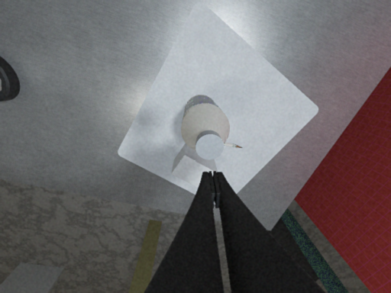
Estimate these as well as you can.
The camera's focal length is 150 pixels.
**Question:** what's the in-plane offset to the bottle from the tool tip's line
Report lengths in millimeters. A rough figure will do. Digits only. Count left and down as positive.
**Answer:** (+2, -15)

**Question:** fingers to the box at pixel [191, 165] how far
Report lengths in millimeters. A rough figure will do. Digits only.
**Answer:** 204

**Question:** How much more forward travel do the fingers need to be level with the bottle (millimeters)? A rough figure will do. Digits only.
**Answer:** 87

